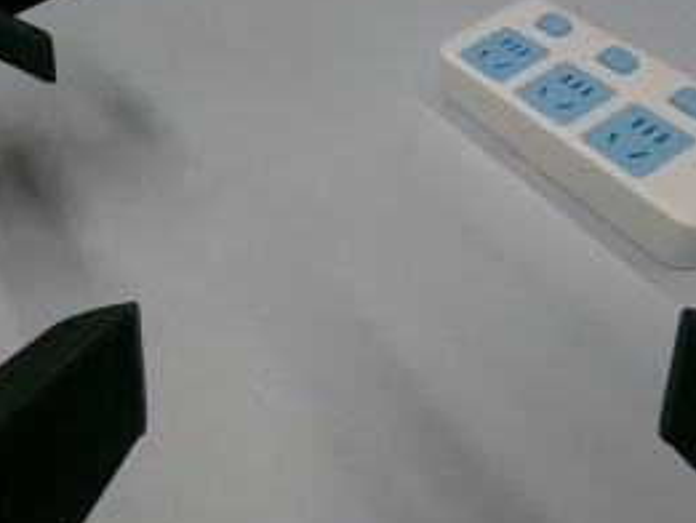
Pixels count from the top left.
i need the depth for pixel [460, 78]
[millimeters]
I'd say 302 millimeters.
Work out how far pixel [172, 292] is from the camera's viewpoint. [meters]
I'd estimate 0.283 meters.
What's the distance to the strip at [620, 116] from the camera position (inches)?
It's about 10.1 inches away.
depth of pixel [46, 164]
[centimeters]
About 36.0 centimeters.
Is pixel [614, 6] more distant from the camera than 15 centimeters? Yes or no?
yes
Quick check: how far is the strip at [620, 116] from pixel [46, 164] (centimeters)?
My estimate is 32.4 centimeters.
